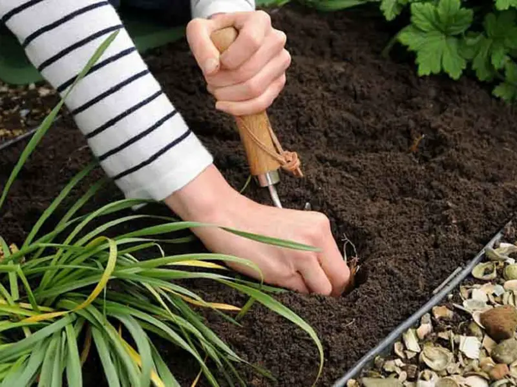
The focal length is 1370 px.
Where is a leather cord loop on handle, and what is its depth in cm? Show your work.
Position in the image: (278, 153)
Opposite edges: (235, 117), (302, 173)
Size in the image = sqrt((302 - 235)^2 + (173 - 117)^2) = 87 px
Real size: about 9.4 cm
Distance = focal length * real size / size in the image = 1370 * 9.4 / 87 = 148.0 cm
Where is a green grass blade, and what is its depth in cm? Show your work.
Position in the image: (235, 231)
Opposite edges: (121, 235), (318, 249)
Size in the image = sqrt((318 - 121)^2 + (249 - 235)^2) = 197 px
Real size: about 19.2 cm
Distance = focal length * real size / size in the image = 1370 * 19.2 / 197 = 133.5 cm
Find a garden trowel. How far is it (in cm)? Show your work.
Position in the image: (260, 137)
Opposite edges: (220, 29), (280, 208)
Size in the image = sqrt((280 - 220)^2 + (208 - 29)^2) = 189 px
Real size: about 20.0 cm
Distance = focal length * real size / size in the image = 1370 * 20.0 / 189 = 145.0 cm
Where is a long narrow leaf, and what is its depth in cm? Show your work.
Position in the image: (94, 291)
Opposite edges: (26, 322), (116, 246)
Size in the image = sqrt((116 - 26)^2 + (322 - 246)^2) = 118 px
Real size: about 11.0 cm
Distance = focal length * real size / size in the image = 1370 * 11.0 / 118 = 127.7 cm
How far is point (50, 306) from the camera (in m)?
1.360
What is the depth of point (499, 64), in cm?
173.0
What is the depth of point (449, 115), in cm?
169.7
